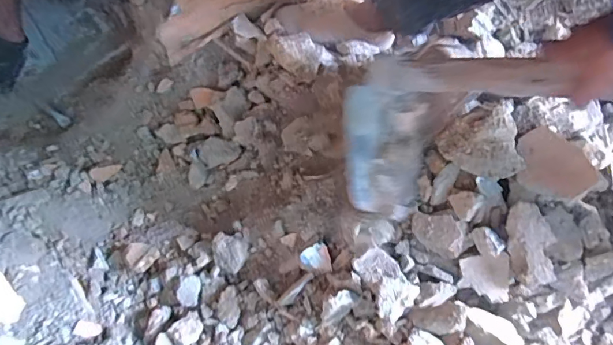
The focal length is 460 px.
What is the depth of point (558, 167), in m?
0.72
